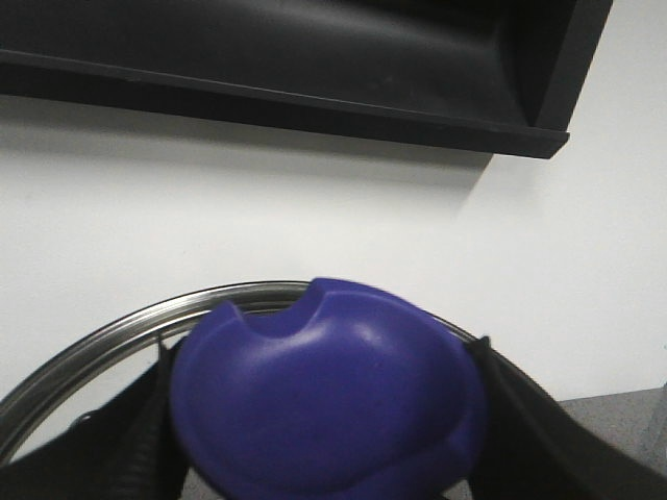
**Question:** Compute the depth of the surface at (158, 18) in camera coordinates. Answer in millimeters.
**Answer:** 303 millimeters

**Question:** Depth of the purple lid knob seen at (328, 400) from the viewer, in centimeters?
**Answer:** 9.8 centimeters

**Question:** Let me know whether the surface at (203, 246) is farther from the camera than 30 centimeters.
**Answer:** Yes

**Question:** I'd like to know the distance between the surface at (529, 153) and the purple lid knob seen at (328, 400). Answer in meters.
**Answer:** 0.371 meters

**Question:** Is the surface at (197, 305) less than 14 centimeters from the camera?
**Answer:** No

